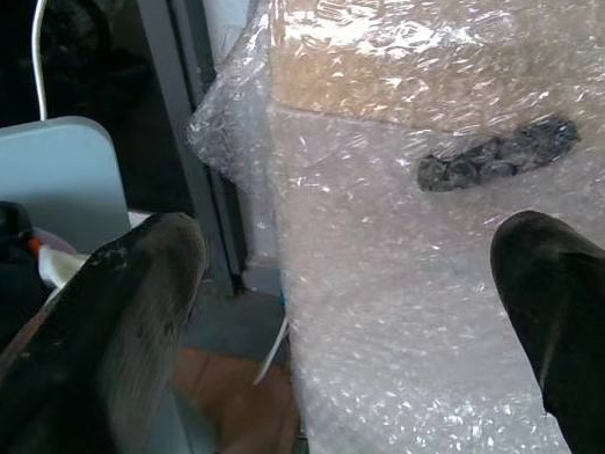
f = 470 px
**Question:** Depth estimate for point (289, 39), please. Use m.
**Answer:** 0.178

**Question:** Can you tell how far point (277, 30) is from the camera in m?
**Answer:** 0.179

**Question:** Distance of point (277, 30) relative to point (320, 321) in m?
**Answer:** 0.138

